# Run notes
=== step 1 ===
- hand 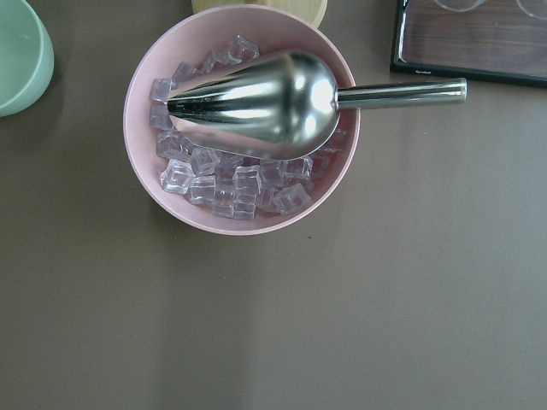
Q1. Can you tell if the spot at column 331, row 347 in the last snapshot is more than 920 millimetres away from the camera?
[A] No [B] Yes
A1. A

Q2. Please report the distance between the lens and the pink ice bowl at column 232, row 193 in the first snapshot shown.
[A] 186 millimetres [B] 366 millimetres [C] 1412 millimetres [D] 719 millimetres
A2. B

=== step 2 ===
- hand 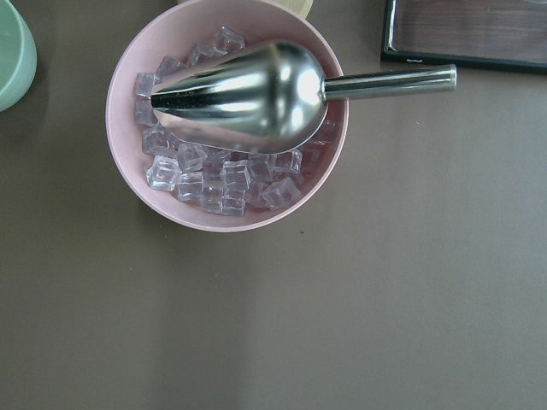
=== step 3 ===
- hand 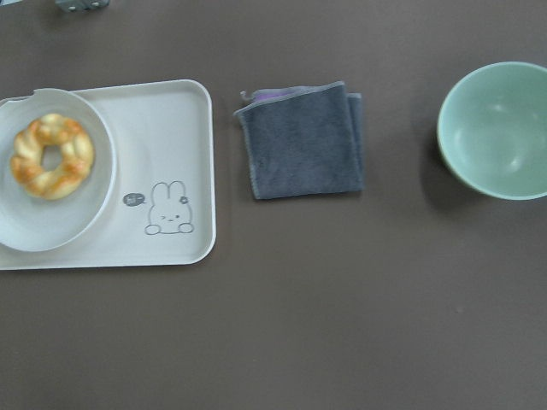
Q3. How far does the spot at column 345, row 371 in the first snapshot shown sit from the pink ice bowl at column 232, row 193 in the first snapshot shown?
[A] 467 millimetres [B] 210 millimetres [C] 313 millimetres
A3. B

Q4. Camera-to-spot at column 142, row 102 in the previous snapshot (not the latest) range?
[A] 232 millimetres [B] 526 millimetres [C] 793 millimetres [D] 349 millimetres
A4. D

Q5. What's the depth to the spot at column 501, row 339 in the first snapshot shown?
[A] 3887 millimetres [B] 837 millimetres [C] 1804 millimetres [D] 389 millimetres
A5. D

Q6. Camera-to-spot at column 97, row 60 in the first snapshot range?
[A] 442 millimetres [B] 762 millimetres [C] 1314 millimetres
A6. A

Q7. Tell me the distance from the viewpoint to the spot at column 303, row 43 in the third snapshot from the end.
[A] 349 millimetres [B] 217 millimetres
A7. A

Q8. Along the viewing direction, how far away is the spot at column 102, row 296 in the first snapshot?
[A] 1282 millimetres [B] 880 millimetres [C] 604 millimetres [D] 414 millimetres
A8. D

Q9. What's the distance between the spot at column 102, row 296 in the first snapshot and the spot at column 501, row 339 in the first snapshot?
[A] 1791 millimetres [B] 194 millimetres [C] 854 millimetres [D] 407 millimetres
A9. D

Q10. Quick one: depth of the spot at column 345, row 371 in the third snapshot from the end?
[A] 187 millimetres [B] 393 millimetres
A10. B

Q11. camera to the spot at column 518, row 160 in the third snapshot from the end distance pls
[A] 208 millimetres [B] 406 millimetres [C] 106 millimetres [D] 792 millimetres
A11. B

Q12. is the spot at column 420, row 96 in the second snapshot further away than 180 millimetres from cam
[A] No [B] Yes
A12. B

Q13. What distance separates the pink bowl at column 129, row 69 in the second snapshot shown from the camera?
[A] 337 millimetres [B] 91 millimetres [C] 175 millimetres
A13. A

